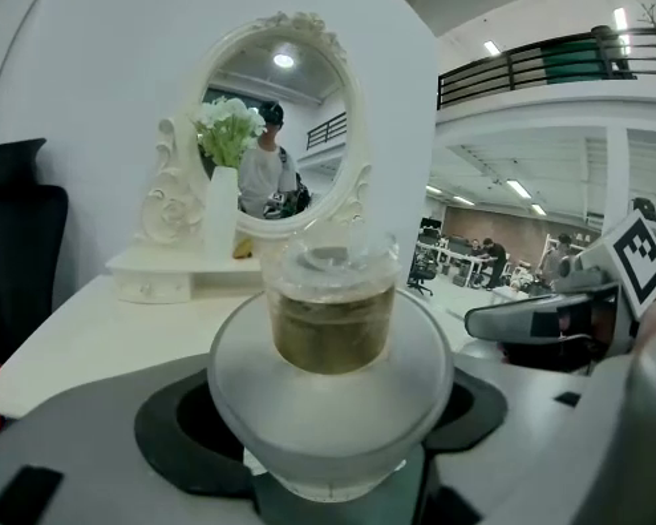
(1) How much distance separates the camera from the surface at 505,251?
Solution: 4.52 m
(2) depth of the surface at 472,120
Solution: 2.00 m
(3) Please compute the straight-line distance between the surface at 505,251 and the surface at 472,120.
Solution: 4.24 m
